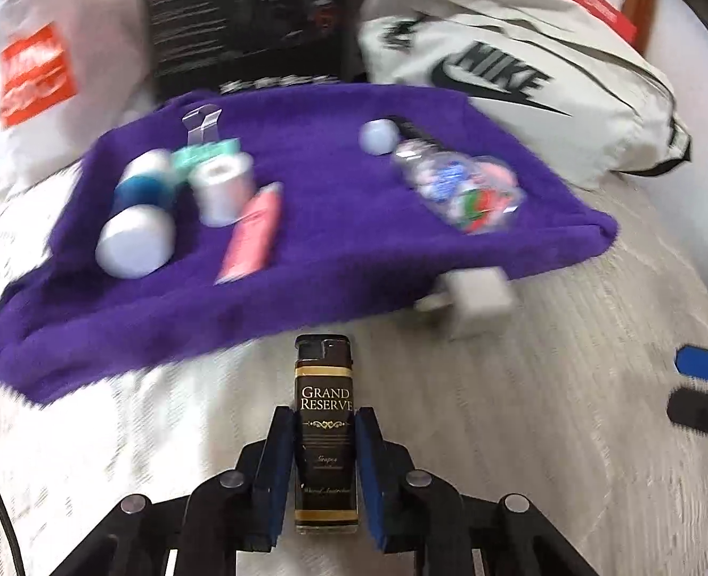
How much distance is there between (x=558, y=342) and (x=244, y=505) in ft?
0.585

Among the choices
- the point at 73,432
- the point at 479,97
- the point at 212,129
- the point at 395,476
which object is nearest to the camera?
the point at 395,476

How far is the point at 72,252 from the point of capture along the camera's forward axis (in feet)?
0.403

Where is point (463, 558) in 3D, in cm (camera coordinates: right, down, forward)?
(2.5, 5.4, 4.7)

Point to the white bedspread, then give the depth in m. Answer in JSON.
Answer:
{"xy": [542, 444], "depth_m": 0.126}

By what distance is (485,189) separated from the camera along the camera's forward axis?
17.3cm

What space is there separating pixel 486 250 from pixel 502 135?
6.53 inches

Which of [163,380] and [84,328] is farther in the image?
[163,380]

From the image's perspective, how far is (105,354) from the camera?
0.333 feet

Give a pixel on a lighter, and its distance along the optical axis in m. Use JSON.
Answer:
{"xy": [326, 417], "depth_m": 0.113}

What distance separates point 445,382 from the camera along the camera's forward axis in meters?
0.141

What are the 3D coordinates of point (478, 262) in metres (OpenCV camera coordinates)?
(0.060, -0.013, 0.150)

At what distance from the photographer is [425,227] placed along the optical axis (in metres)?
0.194

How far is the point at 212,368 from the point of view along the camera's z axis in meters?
0.132

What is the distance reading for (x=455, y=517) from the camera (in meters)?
0.060

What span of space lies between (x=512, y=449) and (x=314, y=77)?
384mm

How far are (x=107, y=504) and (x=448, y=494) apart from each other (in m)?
0.137

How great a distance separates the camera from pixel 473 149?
26.3 cm

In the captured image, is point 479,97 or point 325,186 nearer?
point 325,186

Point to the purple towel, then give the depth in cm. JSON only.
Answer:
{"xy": [318, 294], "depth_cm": 13.0}
